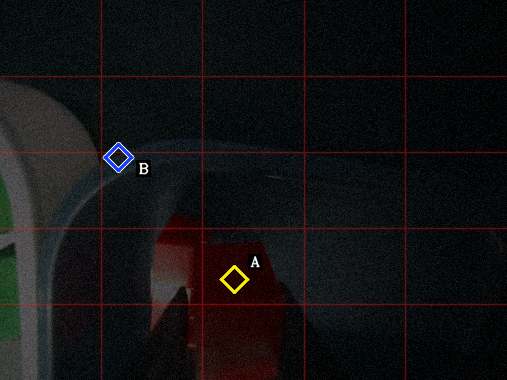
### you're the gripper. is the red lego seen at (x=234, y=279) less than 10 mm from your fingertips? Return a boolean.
false

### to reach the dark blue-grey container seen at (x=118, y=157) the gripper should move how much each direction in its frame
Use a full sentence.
To touch the dark blue-grey container seen at (x=118, y=157), the robot must shift its gripper 30 mm to the left, 64 mm up and 5 mm back.

